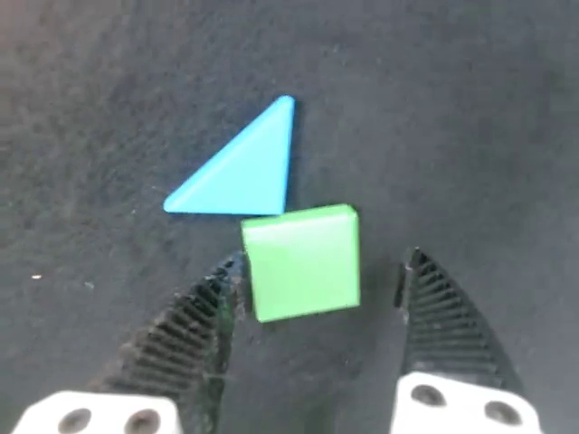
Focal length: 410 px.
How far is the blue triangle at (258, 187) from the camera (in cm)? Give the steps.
True size: about 2.6 cm
Edge pixels: (223, 147), (281, 213)
Size in pixels = sqrt((281 - 223)^2 + (213 - 147)^2) = 88 px
Distance = focal length * true size / size in pixels = 410 * 2.6 / 88 = 12.1 cm
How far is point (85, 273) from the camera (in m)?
0.132
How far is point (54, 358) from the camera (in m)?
0.143
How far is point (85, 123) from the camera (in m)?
0.114
